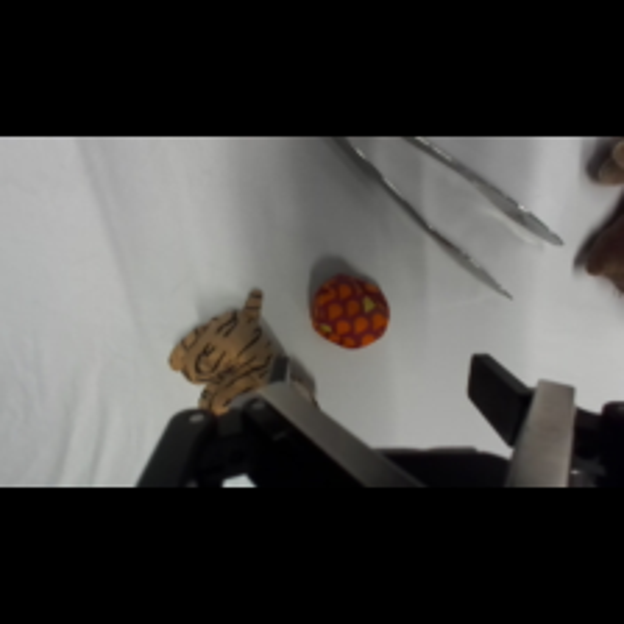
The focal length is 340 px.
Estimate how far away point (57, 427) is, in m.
0.345
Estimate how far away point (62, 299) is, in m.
0.305
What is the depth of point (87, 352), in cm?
32.1
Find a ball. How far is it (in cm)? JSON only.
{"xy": [349, 310], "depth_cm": 27.2}
